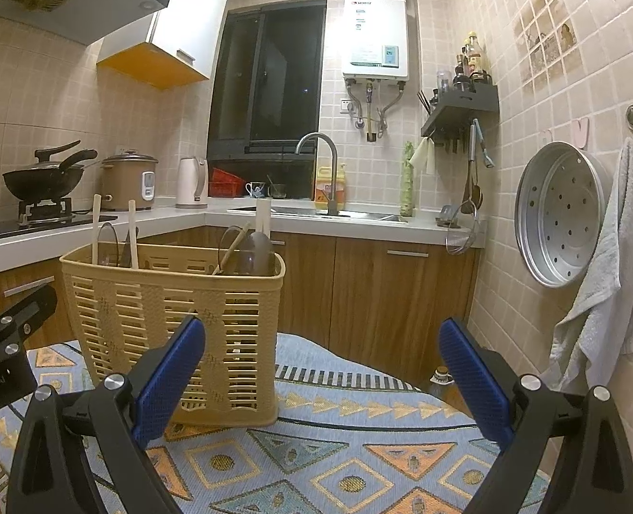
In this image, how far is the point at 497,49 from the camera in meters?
0.636

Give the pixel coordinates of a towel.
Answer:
(608,275)

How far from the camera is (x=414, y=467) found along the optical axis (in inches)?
7.47

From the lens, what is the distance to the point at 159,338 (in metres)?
0.195

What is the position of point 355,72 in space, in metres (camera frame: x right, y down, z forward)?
(0.193, -0.929, 1.269)

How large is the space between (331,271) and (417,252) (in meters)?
0.305

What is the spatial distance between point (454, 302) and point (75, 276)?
106.3 cm

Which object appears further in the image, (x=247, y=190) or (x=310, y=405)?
(x=247, y=190)

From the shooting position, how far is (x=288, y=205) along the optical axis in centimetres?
152.4

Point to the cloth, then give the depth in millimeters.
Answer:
(350, 466), 195 millimeters

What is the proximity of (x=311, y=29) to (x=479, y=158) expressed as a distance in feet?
4.383

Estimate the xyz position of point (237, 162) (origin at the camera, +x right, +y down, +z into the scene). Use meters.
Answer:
(-0.481, -0.564, 1.672)

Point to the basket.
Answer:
[173, 327]

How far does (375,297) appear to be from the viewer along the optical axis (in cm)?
102.5

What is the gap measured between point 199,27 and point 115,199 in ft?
3.051

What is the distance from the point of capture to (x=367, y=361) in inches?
42.83

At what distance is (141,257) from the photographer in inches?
9.65

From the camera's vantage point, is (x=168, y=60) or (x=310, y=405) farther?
(x=168, y=60)

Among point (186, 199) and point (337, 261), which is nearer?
point (337, 261)

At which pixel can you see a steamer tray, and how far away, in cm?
[560,213], 43.7 cm

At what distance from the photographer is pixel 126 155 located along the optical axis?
3.269 ft
